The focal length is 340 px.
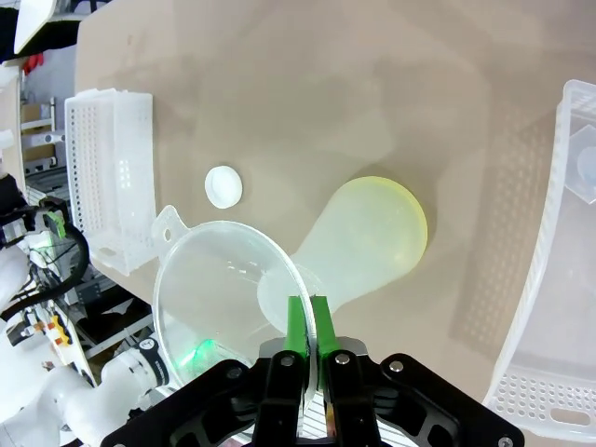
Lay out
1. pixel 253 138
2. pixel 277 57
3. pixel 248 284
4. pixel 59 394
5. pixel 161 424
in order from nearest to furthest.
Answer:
pixel 161 424
pixel 248 284
pixel 277 57
pixel 253 138
pixel 59 394

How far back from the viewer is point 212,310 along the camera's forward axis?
183 mm

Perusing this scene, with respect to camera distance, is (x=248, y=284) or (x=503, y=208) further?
(x=503, y=208)

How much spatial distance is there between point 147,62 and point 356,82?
34.5 centimetres

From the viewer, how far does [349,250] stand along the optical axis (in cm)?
35.2

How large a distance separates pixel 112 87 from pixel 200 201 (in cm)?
30.1

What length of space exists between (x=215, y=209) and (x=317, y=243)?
0.156 metres

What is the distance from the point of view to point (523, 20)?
204 millimetres

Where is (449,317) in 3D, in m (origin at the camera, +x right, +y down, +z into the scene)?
(0.153, 0.091, 0.317)

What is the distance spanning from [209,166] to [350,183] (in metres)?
0.196

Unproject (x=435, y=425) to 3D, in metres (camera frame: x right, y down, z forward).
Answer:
(0.038, 0.055, 0.079)

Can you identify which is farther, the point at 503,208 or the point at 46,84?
the point at 46,84

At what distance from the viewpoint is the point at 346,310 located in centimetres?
38.0

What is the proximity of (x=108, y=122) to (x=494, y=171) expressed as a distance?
610 mm

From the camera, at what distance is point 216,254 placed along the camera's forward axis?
17.7 cm

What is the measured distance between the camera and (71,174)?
0.527 m

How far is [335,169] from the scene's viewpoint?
34.0 cm

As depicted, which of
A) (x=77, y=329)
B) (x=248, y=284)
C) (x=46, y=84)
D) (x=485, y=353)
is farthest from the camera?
(x=46, y=84)

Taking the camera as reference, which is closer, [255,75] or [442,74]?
[442,74]

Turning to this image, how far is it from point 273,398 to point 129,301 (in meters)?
2.569

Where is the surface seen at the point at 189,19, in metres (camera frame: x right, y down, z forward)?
(-0.151, -0.286, 0.383)

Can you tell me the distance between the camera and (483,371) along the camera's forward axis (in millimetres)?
307

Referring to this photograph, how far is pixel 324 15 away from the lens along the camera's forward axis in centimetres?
29.6
